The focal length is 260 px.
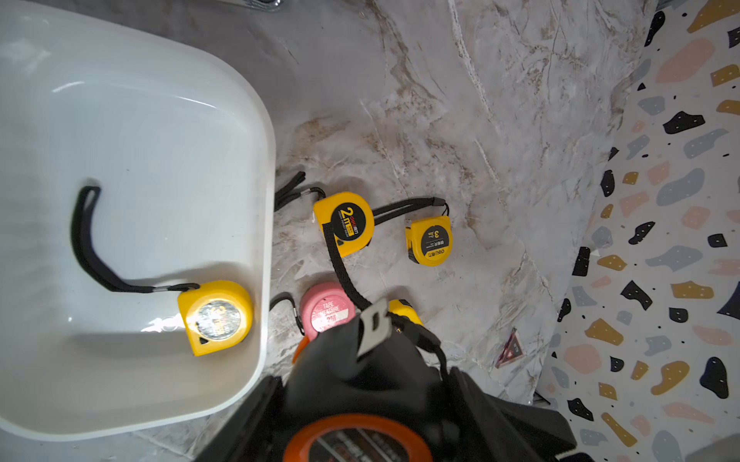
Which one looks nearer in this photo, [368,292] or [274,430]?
[274,430]

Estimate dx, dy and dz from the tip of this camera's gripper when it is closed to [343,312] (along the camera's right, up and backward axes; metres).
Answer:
(-0.025, -0.024, -0.189)

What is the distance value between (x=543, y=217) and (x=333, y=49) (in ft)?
1.235

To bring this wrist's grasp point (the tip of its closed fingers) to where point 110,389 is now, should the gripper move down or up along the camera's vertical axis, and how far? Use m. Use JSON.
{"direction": "down", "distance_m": 0.062}

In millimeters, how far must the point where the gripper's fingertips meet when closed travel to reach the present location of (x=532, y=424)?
132

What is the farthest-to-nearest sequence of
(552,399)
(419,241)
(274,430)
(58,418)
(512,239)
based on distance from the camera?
(552,399)
(512,239)
(419,241)
(58,418)
(274,430)

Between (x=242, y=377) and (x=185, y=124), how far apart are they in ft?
0.663

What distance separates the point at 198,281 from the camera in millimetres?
240

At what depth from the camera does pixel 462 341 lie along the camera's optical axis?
398 mm

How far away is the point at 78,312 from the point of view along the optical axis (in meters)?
0.210

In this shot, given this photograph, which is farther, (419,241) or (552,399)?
(552,399)

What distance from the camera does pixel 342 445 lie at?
0.222 feet

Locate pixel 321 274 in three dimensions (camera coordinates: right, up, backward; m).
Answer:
(-0.049, -0.036, -0.288)

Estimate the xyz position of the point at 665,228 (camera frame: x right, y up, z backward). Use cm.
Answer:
(48.5, 1.9, -41.9)

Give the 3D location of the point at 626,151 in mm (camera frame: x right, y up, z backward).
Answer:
(470, 149, -466)

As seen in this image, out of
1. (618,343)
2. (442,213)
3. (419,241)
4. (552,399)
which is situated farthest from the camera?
(552,399)

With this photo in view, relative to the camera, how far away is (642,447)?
426mm

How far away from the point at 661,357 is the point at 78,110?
0.764 metres

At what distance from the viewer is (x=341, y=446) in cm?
6.8

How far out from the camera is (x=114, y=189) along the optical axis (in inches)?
8.00

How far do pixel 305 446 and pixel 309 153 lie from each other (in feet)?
0.759

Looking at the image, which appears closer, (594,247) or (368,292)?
(368,292)

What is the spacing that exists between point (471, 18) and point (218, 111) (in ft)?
0.923

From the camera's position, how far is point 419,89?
0.928 feet

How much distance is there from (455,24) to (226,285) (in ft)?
1.131

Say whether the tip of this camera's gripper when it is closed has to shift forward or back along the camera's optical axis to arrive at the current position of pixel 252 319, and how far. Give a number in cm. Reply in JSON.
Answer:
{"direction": "forward", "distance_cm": 14.8}

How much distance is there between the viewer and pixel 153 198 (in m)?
0.214
